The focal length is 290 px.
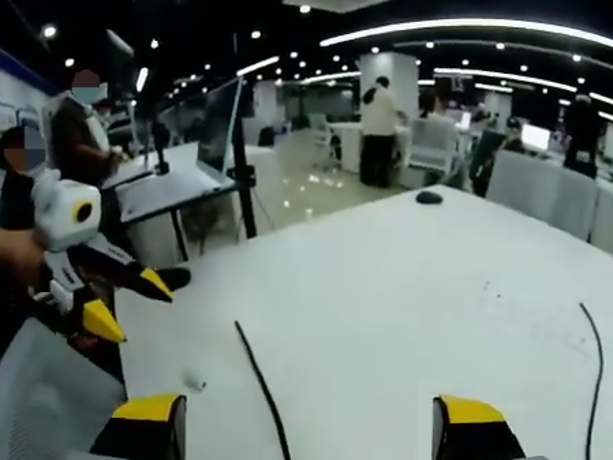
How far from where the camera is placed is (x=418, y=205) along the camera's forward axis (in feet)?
2.984

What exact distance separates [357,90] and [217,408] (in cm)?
662.8

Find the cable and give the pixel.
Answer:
[281,440]

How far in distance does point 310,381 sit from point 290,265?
0.958 feet

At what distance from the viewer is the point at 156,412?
0.233 feet

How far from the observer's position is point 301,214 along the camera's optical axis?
10.084 feet

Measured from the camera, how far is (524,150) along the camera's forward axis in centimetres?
186.0

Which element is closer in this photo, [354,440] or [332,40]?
[354,440]

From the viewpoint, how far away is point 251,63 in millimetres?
5408

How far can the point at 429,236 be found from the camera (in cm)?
69.4

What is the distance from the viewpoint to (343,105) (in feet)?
19.446

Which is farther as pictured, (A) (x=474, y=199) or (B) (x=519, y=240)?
(A) (x=474, y=199)

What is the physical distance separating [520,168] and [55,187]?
52.22 inches

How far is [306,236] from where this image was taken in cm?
71.2

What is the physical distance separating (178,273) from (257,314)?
208 millimetres

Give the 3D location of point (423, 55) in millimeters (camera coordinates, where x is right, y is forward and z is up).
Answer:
(2599, 5222, 3957)

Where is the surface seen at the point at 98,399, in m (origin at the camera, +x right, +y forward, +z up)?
(-0.261, 0.246, -0.204)

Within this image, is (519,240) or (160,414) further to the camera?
(519,240)
